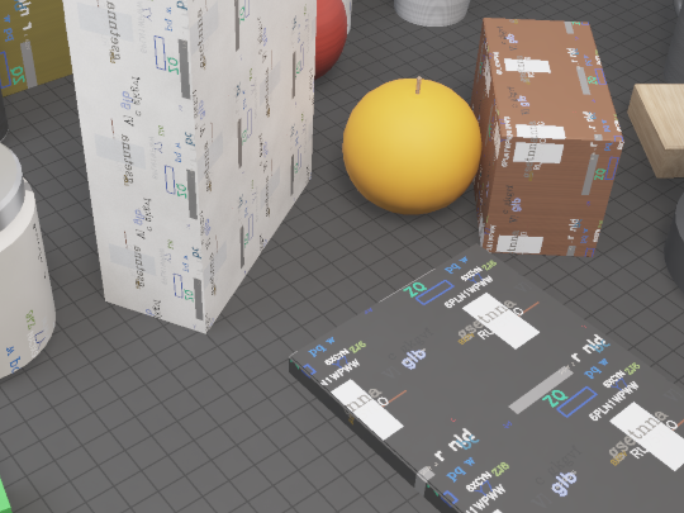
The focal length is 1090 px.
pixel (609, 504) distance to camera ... 50 centimetres
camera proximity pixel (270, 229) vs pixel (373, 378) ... Pixel (373, 378)
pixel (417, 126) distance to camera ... 61 centimetres
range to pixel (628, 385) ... 55 centimetres
